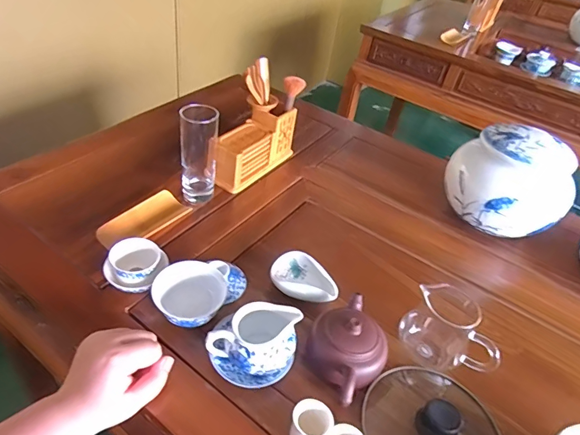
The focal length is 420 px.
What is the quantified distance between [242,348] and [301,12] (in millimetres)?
2527

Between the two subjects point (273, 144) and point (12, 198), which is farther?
point (273, 144)

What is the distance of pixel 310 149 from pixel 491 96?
97.9 cm

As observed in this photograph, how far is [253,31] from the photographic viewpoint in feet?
7.698

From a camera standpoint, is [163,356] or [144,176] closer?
[163,356]

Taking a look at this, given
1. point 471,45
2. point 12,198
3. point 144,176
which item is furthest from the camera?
point 471,45

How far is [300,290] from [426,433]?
0.218 m

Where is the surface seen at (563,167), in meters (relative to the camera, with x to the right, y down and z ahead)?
(0.428, -0.078, 0.691)

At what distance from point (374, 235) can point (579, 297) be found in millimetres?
340

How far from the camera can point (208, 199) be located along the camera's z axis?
748 mm

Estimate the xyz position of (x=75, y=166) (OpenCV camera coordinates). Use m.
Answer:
(-0.399, -0.096, 0.746)

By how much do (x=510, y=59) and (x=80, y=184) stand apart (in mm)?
1580

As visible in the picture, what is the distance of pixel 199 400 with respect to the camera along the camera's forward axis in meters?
0.495

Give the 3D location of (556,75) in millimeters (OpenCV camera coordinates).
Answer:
(939, -504, 1558)

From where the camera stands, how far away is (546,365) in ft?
1.933

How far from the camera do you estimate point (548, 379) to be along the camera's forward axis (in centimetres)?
55.9

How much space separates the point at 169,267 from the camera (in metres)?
0.552

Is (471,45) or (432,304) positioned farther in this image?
(471,45)

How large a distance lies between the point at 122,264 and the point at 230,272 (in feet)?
0.492

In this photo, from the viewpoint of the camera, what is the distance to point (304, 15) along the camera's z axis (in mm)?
2606

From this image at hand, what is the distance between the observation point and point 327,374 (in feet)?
1.634

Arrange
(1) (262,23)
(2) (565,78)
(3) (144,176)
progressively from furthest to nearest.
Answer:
(1) (262,23), (2) (565,78), (3) (144,176)

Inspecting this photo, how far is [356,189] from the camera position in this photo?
858 mm
